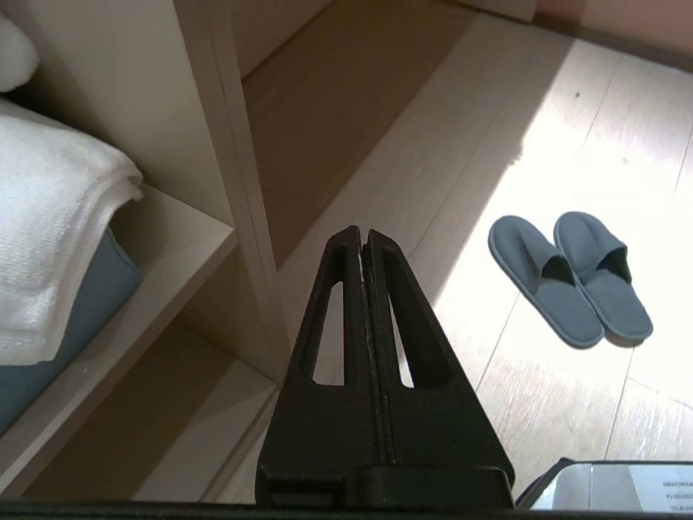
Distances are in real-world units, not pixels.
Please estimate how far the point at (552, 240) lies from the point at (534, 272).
4.8 in

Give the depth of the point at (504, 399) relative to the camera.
28.9 in

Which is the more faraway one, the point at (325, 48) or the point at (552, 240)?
The point at (325, 48)

